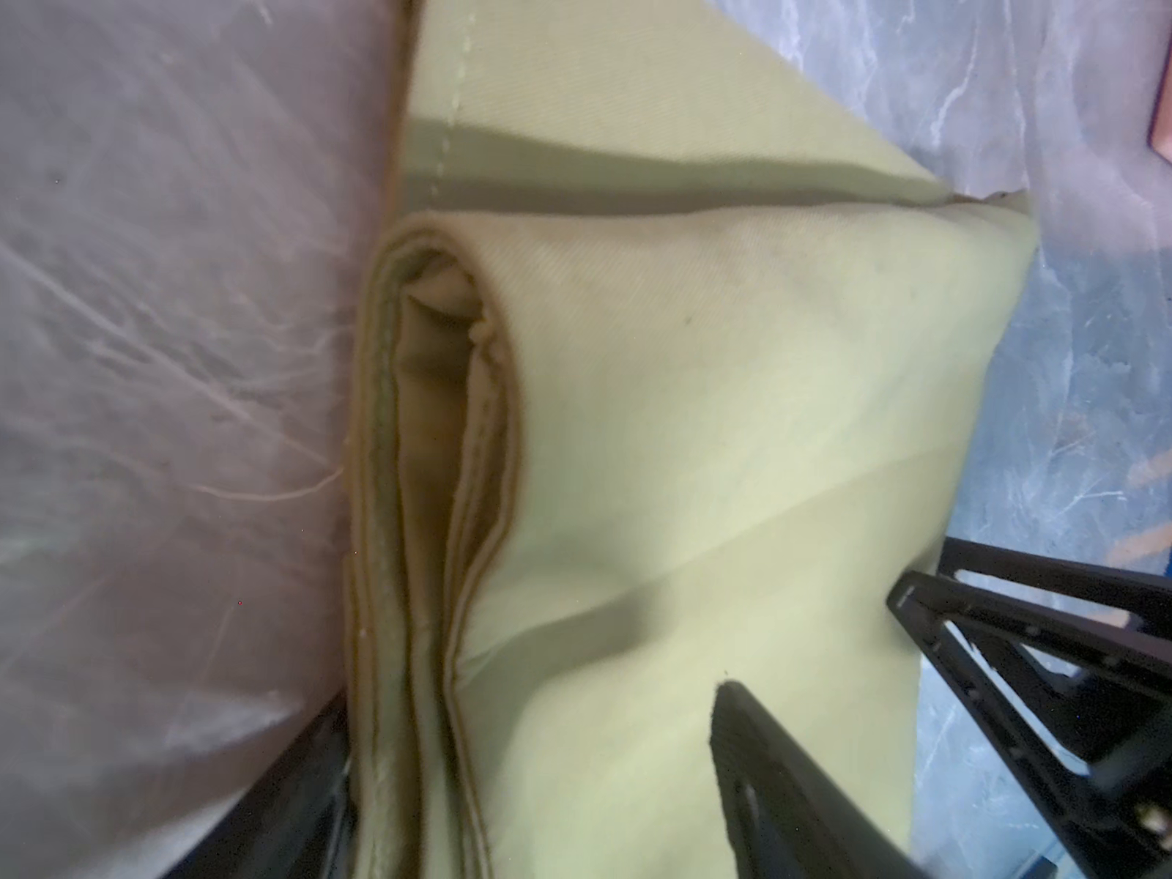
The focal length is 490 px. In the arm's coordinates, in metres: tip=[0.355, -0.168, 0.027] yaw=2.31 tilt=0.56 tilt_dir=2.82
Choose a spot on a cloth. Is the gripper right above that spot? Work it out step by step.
Cloth: pixel (684, 309)
Going straight down, the gripper lands at: (530, 705)
Error right in the image ≈ 0.019 m
Error up in the image ≈ 0.070 m
Image right, in the arm's axes = (cos(yaw), sin(yaw)) = (cos(2.31), sin(2.31)) = (-0.674, 0.739)
Image up, in the arm's axes = (-sin(yaw), cos(yaw)) = (-0.739, -0.674)
Move = error right × image right + error up × image up = 0.019 × (-0.674, 0.739) + 0.070 × (-0.739, -0.674) = (-0.065, -0.033) m
Target = tip + move = (0.355, -0.168) + (-0.065, -0.033) = (0.290, -0.201) m
Distance to move = √((-0.065)² + (-0.033)²) = 0.073 m
Lined up (within 0.02 m)? 0.073 ≥ 0.02, so no
